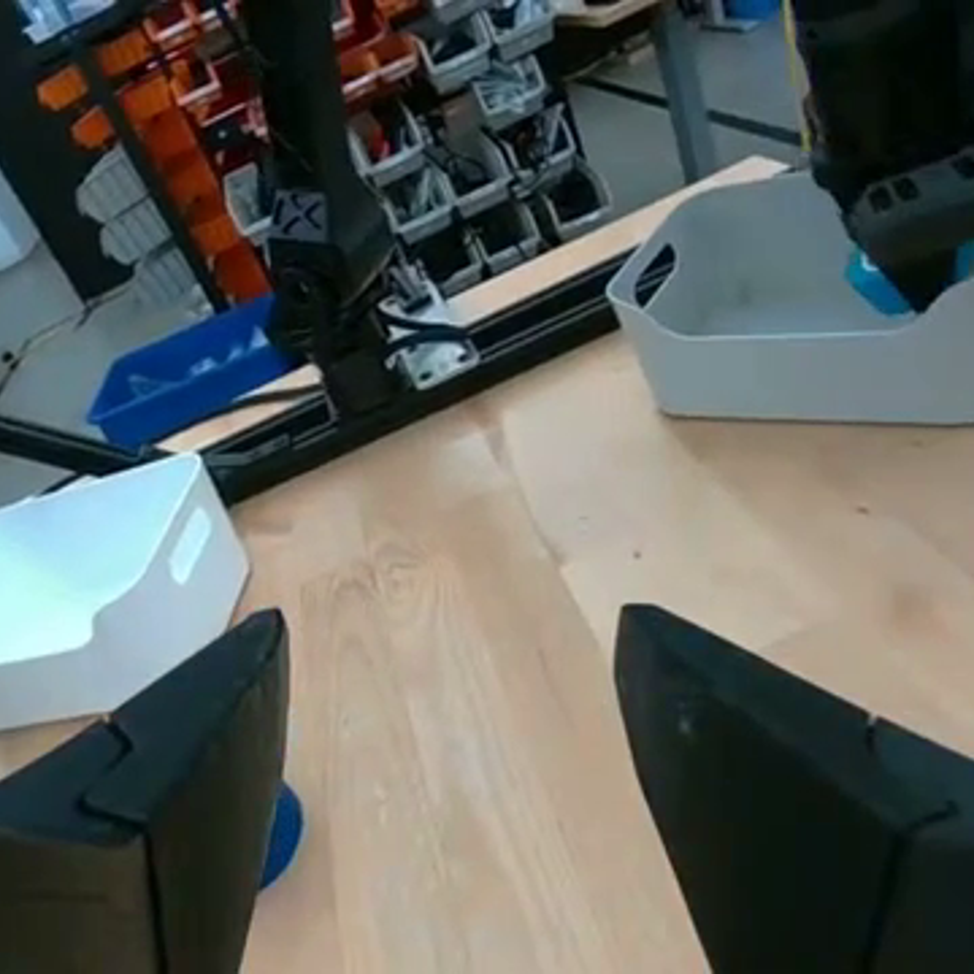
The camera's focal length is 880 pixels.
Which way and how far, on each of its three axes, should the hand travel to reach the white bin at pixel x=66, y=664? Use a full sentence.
The TCP reaches the white bin at pixel x=66, y=664 after a tool-frame translation of 17 cm to the left, 20 cm down and 32 cm forward.

